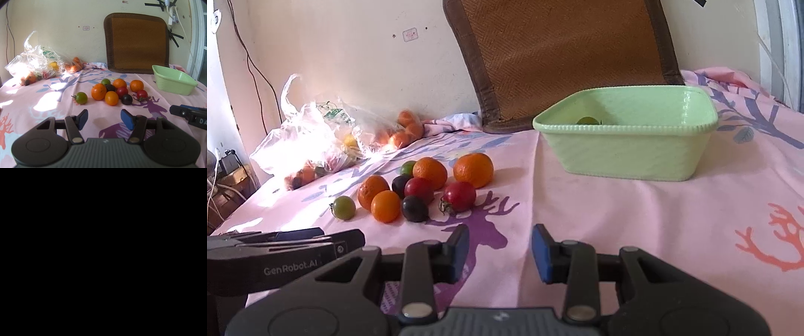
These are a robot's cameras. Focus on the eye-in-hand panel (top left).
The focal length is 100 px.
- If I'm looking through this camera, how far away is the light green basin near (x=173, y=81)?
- Looking through the camera, the light green basin near (x=173, y=81) is about 23.6 cm away.
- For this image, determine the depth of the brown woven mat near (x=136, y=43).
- In this image, the depth of the brown woven mat near (x=136, y=43) is roughly 44.8 cm.
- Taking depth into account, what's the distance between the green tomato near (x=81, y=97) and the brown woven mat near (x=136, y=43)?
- A string stretched from the green tomato near (x=81, y=97) to the brown woven mat near (x=136, y=43) would measure 41.6 cm.
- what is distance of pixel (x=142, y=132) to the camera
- Pixel (x=142, y=132) sits 6.6 cm from the camera.
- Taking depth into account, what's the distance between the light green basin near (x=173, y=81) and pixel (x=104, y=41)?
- The segment joining the light green basin near (x=173, y=81) and pixel (x=104, y=41) has a length of 37.2 cm.
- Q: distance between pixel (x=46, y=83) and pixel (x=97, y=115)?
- The distance of pixel (x=46, y=83) from pixel (x=97, y=115) is about 23.8 cm.
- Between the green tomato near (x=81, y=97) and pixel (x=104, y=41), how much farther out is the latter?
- The camera's distance to pixel (x=104, y=41) is greater than its distance to the green tomato near (x=81, y=97) by 25.3 cm.
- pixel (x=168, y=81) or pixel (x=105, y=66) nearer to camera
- Measured from the camera, the closer of pixel (x=168, y=81) and pixel (x=105, y=66) is pixel (x=168, y=81).
